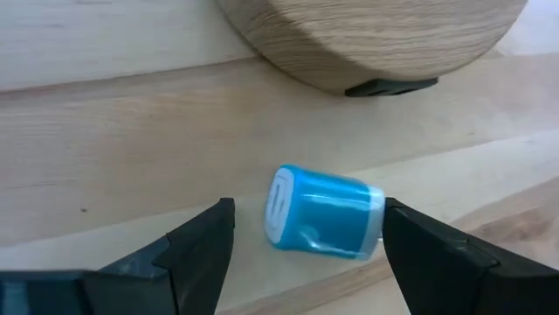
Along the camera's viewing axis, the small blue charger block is 88 mm out.
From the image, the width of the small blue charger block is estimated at 26 mm.
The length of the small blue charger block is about 41 mm.
